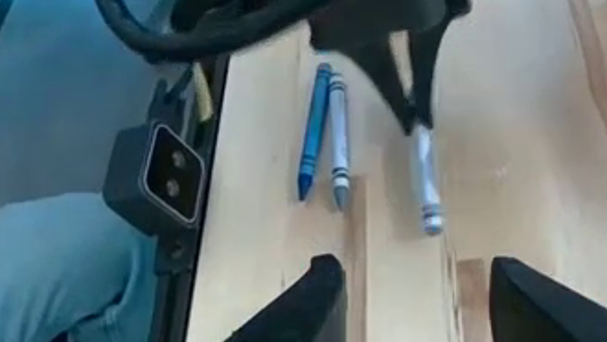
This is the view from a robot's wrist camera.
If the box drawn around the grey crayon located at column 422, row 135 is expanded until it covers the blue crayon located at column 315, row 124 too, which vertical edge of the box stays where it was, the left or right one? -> Right
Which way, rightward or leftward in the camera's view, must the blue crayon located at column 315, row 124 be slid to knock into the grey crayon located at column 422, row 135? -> Rightward
